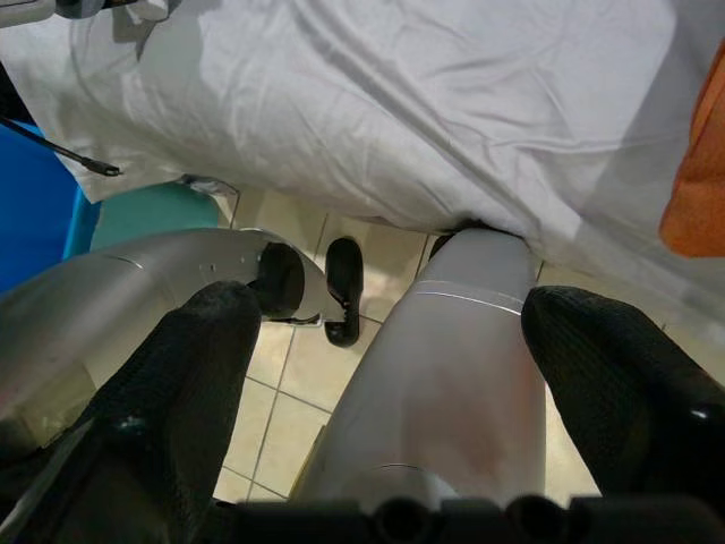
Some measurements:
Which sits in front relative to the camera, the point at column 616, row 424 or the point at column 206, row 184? The point at column 616, row 424.
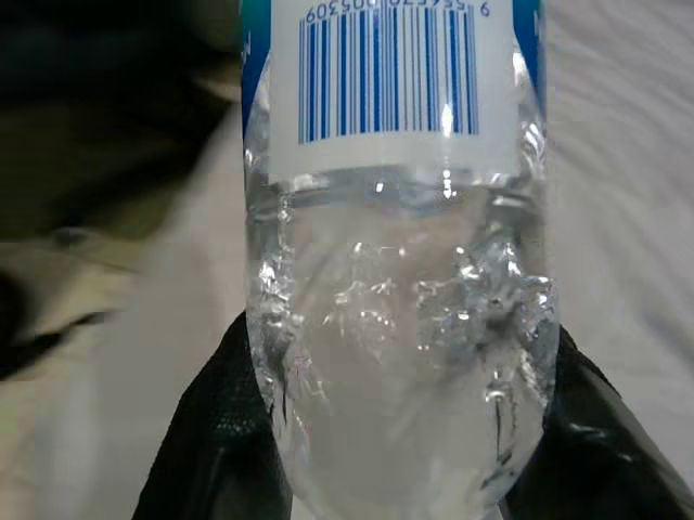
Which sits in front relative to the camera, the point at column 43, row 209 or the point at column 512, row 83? The point at column 512, row 83.
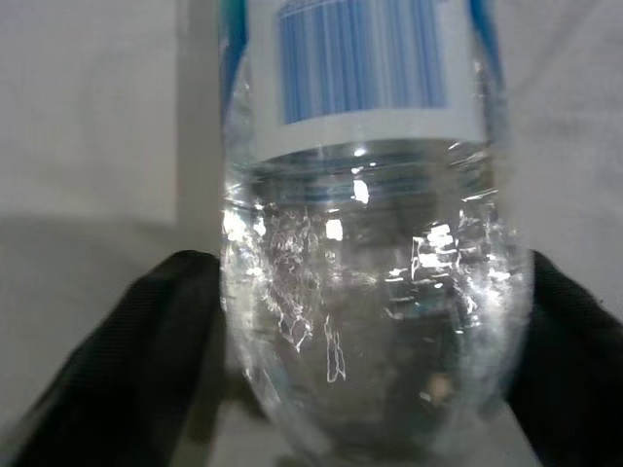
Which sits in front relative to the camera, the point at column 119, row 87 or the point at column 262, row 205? The point at column 262, row 205.
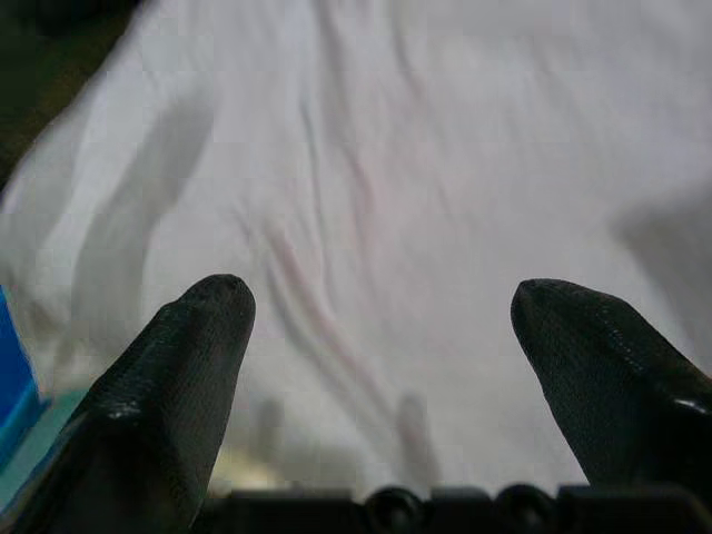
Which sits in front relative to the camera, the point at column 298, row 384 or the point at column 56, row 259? The point at column 298, row 384.
